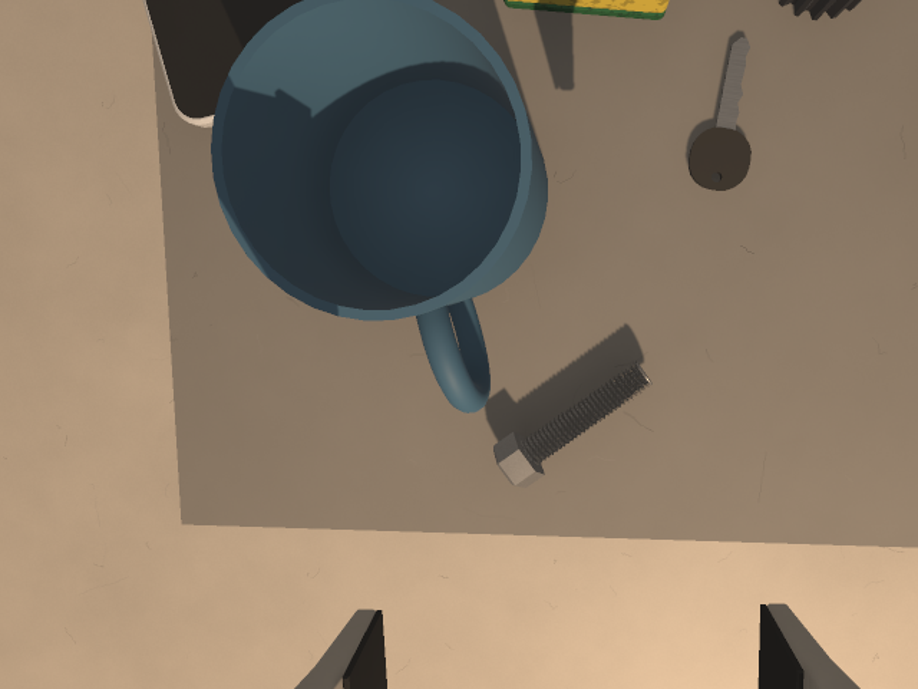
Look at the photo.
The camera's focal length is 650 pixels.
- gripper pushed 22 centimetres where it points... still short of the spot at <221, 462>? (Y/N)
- N.
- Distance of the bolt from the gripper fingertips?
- Approx. 12 centimetres.
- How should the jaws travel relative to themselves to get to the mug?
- Left by 7 centimetres / up by 12 centimetres / forward by 13 centimetres.
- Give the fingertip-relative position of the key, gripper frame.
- Right by 6 centimetres / up by 13 centimetres / forward by 13 centimetres.
